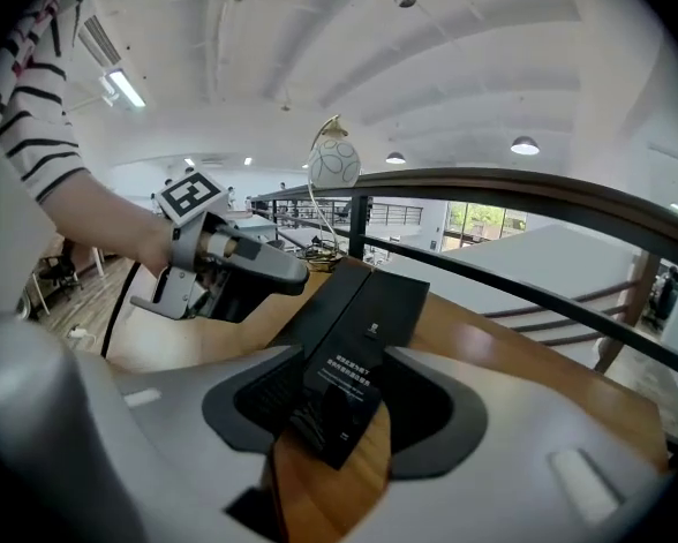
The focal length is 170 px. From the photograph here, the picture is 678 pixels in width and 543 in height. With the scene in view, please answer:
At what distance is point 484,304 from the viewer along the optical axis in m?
1.440

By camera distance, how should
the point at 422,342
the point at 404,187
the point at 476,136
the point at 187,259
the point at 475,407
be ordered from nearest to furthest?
the point at 475,407, the point at 187,259, the point at 422,342, the point at 404,187, the point at 476,136

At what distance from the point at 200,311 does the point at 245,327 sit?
163 mm

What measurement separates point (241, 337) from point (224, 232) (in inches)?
8.60

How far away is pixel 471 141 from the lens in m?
3.715

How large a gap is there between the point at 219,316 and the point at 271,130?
6115mm

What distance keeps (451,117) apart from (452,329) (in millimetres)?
5948

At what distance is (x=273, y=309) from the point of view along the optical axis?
0.386m

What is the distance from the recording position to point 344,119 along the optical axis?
445.7 centimetres

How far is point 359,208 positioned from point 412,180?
28.5 cm

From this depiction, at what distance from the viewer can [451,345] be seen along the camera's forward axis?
24.4 cm

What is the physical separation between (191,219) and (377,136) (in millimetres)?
6681

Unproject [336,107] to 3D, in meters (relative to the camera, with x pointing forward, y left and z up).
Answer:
(3.962, 0.116, 4.806)

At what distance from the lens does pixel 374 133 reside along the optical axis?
480.1 cm

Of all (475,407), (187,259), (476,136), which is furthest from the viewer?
(476,136)

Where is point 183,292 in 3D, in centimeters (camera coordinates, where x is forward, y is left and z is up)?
(14.8, 16.2, -2.3)

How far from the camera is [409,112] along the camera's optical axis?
3630 mm

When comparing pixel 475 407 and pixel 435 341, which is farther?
pixel 435 341

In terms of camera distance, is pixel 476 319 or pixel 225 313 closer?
pixel 225 313

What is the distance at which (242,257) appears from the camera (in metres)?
0.175

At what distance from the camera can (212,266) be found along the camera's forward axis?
0.180 m

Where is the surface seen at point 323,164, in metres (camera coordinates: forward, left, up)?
(0.386, 0.039, 0.263)

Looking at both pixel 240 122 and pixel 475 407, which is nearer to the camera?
pixel 475 407
